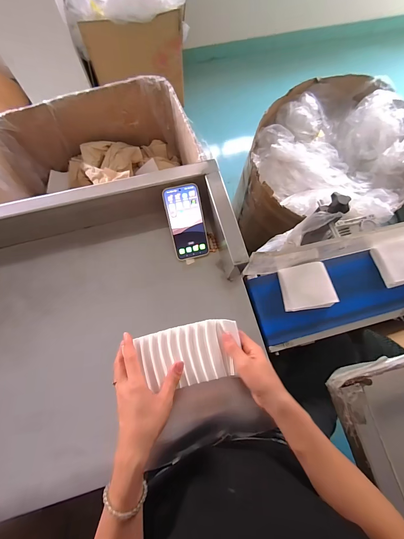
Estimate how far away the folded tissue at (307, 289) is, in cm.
55.0
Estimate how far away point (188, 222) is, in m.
0.56
